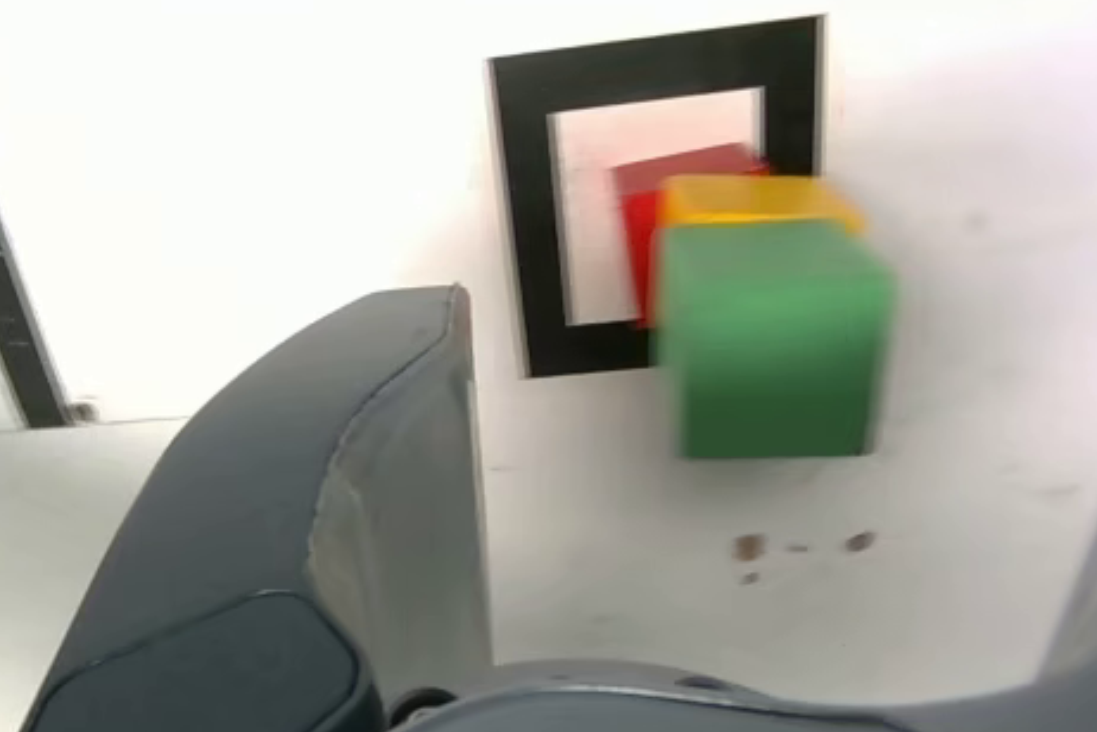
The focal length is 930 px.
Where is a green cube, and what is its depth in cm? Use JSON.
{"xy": [775, 307], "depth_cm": 18.3}
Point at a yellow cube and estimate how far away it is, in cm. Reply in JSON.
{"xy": [694, 200], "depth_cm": 23.6}
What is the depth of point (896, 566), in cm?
34.3
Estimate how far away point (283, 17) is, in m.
0.277
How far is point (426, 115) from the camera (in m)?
0.286
